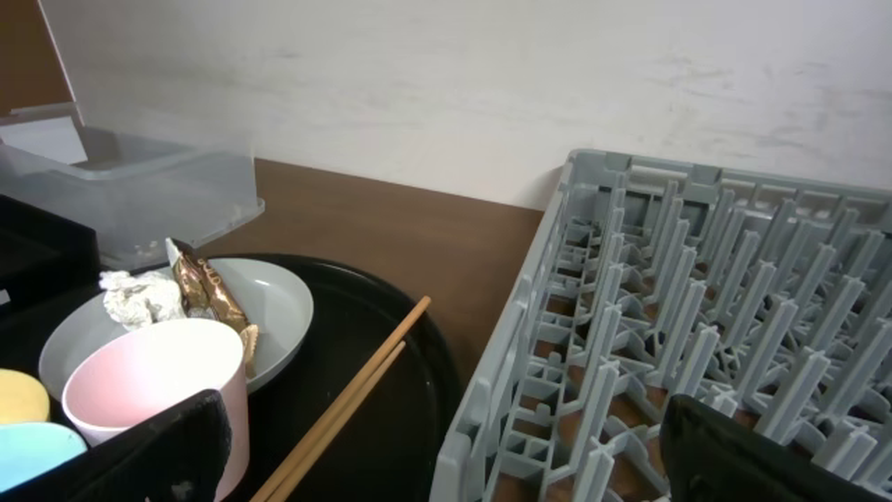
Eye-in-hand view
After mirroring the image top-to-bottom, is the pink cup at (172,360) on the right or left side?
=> left
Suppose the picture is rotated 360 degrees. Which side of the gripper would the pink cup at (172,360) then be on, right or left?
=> left
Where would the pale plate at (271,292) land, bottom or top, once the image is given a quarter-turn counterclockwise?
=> bottom
